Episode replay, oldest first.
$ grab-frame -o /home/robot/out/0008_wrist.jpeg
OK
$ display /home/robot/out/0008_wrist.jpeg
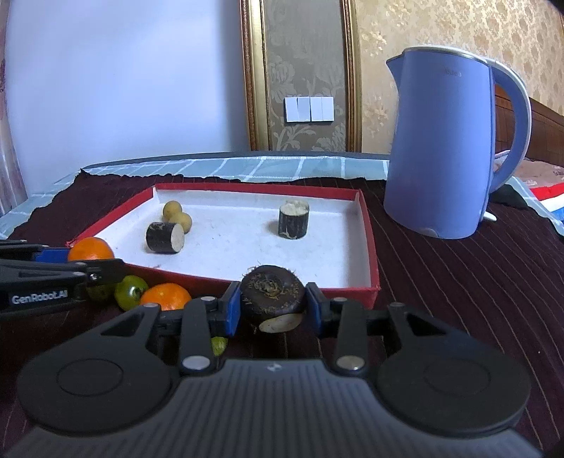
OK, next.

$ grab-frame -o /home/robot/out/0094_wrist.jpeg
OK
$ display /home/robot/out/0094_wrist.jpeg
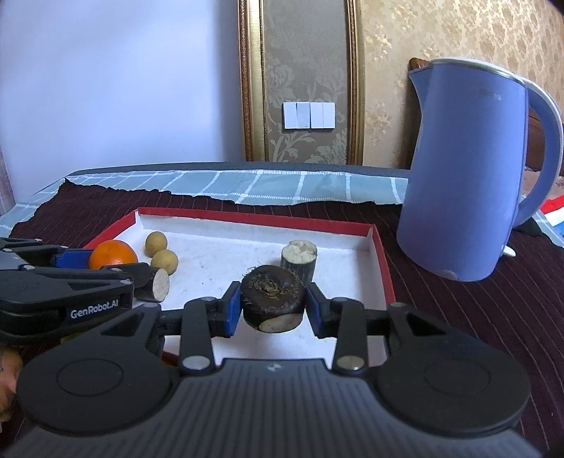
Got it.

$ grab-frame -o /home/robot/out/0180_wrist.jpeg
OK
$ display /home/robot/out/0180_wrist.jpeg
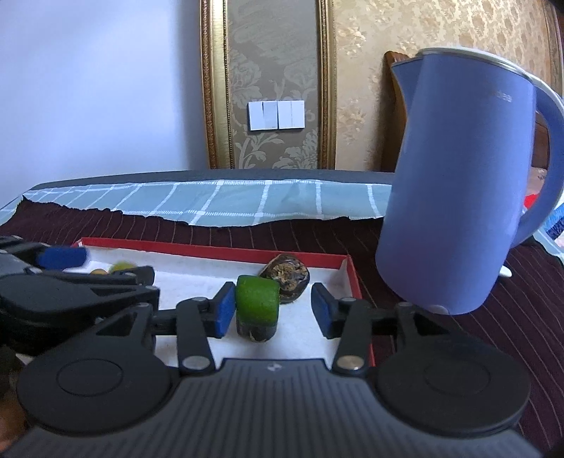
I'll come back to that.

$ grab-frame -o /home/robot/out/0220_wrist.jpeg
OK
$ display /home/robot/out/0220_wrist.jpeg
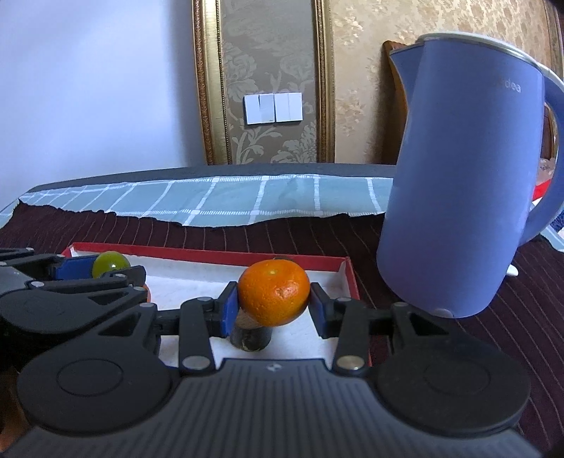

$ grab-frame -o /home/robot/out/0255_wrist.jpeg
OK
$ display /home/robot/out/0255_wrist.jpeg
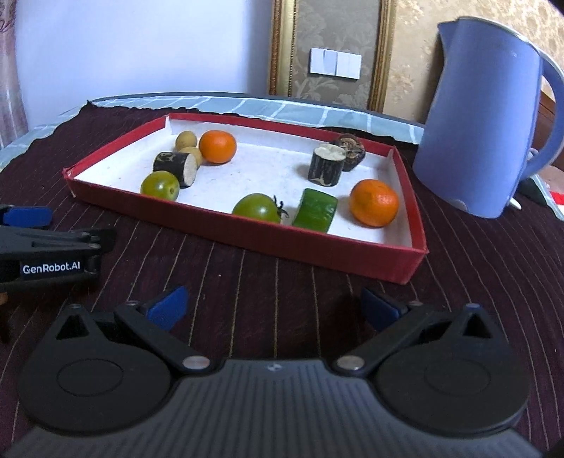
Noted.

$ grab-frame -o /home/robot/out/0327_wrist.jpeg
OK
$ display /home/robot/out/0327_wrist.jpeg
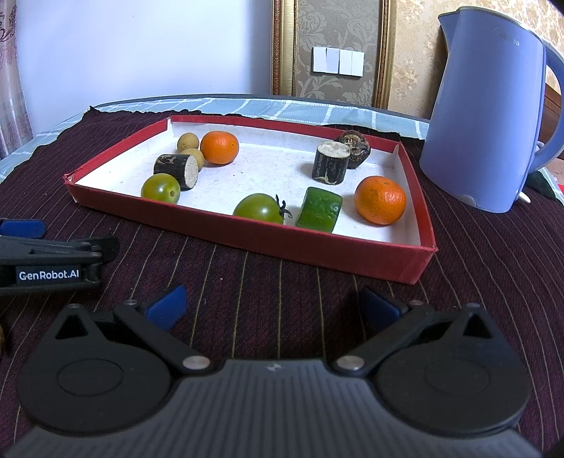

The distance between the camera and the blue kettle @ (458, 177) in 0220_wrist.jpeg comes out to 152 millimeters.
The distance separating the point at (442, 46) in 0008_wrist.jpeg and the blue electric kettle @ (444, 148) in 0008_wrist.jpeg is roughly 121 millimeters.
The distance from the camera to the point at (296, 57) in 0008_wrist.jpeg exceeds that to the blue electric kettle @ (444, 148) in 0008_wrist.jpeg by 527 millimeters.
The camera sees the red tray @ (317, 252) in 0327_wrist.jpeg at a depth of 160 millimeters.
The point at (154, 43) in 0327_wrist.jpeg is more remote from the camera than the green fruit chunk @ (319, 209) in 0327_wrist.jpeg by 567 millimeters.
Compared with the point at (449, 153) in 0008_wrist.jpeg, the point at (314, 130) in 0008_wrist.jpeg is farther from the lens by 656 millimeters.
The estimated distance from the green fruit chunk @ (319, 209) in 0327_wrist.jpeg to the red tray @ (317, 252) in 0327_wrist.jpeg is 32 millimeters.
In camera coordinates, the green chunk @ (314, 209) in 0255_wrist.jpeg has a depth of 183 millimeters.
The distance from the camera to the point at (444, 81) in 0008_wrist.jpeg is 210 millimeters.
